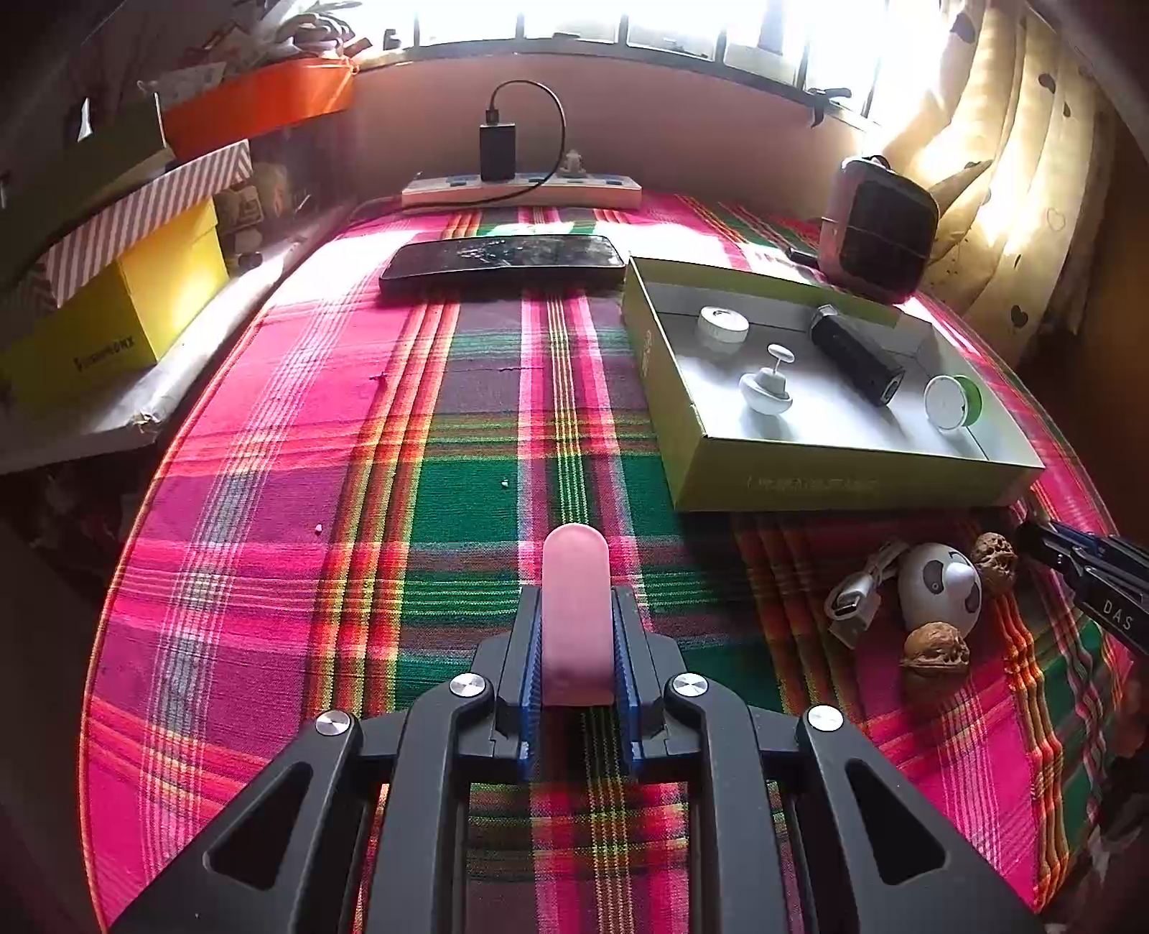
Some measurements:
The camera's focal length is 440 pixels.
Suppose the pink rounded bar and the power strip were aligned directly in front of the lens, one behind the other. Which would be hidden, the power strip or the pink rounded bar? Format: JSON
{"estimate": "the power strip"}
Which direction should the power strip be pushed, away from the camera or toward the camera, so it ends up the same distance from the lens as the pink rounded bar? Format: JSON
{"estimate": "toward the camera"}
